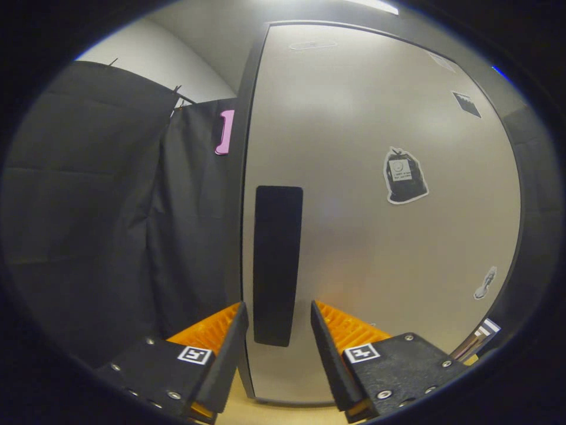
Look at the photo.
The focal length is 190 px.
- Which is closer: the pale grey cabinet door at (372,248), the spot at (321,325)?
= spot at (321,325)
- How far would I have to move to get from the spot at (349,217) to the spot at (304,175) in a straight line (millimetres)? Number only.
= 49
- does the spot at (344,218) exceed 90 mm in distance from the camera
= yes
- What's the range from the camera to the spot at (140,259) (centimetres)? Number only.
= 72.6
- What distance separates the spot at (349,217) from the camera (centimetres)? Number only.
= 13.6
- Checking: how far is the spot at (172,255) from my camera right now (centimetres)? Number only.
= 79.2
